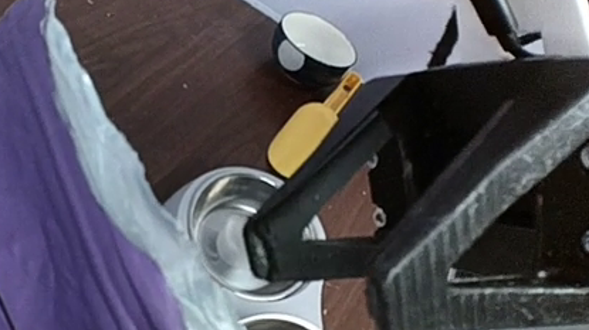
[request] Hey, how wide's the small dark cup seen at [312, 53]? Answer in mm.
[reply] Close to 105 millimeters.
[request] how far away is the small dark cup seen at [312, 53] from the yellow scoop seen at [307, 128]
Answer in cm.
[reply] Around 12.8 centimeters.
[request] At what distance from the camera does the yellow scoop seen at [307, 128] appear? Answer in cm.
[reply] Its depth is about 53.3 centimeters.
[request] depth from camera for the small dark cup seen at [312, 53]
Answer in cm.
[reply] Somewhere near 59.1 centimeters.
